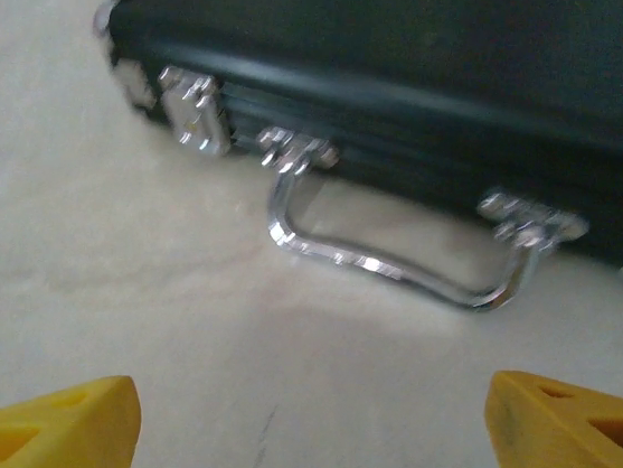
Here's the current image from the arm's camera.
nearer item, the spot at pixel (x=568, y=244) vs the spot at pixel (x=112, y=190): spot at pixel (x=568, y=244)
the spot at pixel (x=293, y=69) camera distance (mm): 159
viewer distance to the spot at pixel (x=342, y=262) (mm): 185
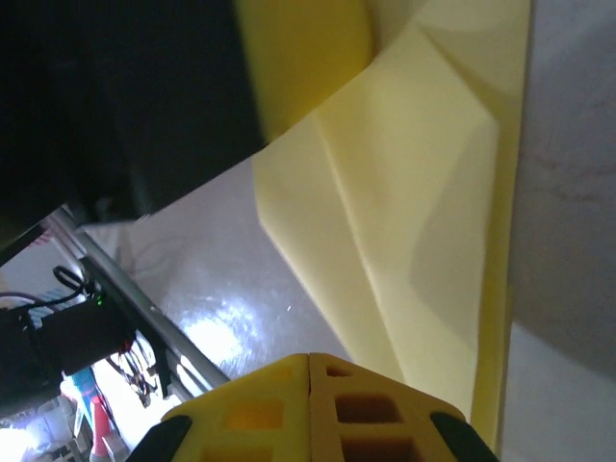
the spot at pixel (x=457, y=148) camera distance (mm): 89
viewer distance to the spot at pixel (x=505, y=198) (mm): 85
